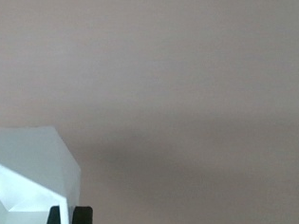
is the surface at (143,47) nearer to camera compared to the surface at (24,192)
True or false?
False.
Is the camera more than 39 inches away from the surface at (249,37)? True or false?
False.
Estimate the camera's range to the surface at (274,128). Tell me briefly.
Looks like 16.3 inches.
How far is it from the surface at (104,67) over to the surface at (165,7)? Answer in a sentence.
It comes to 4.5 inches.
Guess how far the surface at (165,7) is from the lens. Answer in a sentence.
The camera is 18.0 inches from the surface at (165,7).
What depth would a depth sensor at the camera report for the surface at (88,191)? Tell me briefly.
Around 20.8 inches.
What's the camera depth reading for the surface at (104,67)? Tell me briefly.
About 19.7 inches.
